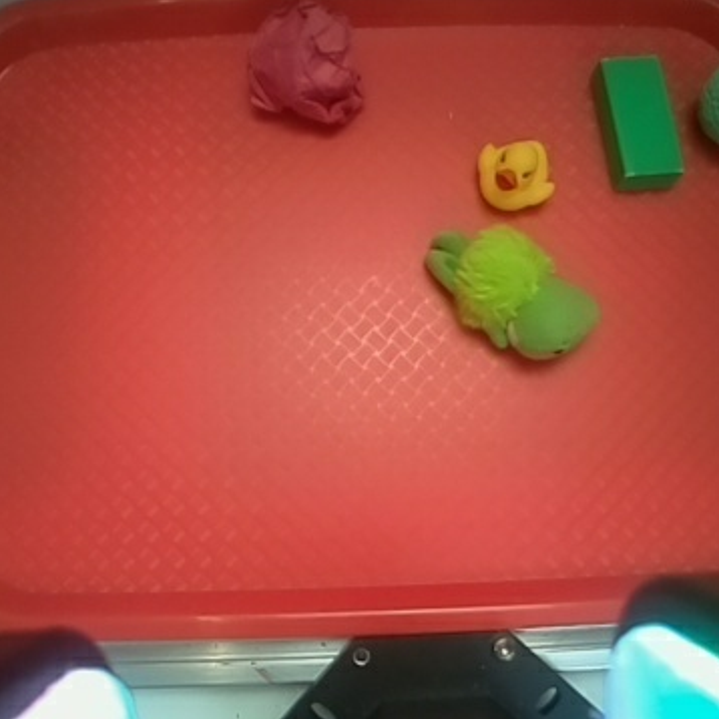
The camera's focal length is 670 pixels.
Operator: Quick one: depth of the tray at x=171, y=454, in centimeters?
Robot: 29.8 cm
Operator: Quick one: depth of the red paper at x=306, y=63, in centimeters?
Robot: 29.7 cm
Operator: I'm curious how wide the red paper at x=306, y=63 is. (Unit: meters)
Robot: 0.048 m
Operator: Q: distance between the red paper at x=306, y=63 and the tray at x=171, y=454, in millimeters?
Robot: 189 mm
